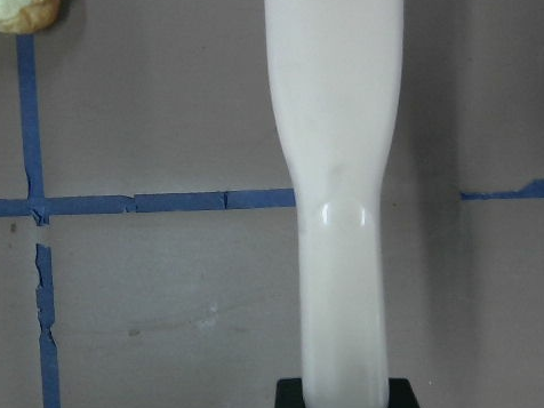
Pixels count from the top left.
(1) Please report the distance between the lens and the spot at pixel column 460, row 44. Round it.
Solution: Approx. 28cm
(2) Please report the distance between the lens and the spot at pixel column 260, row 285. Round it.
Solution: Approx. 29cm
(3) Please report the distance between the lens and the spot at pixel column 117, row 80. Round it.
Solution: Approx. 29cm
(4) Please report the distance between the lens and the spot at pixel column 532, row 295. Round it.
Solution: Approx. 28cm
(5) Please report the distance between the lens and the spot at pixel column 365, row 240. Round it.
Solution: Approx. 14cm
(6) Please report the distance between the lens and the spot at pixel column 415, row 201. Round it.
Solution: Approx. 28cm
